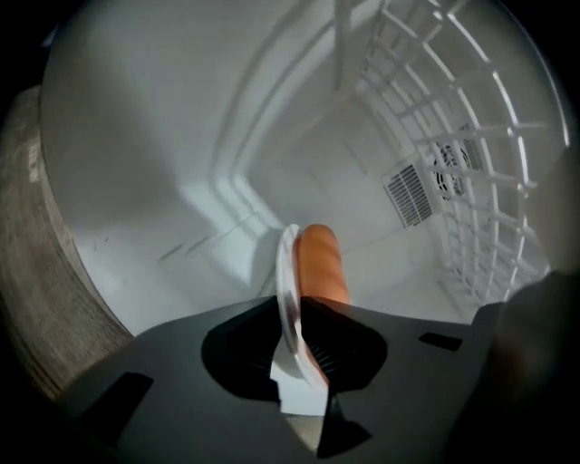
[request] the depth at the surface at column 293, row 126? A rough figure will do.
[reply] 15 centimeters
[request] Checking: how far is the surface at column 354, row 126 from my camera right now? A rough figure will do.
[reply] 14 centimeters
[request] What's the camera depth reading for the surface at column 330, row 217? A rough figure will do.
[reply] 19 centimeters
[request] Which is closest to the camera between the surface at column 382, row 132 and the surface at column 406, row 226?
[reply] The surface at column 382, row 132
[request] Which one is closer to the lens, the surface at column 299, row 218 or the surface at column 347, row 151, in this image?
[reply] The surface at column 347, row 151
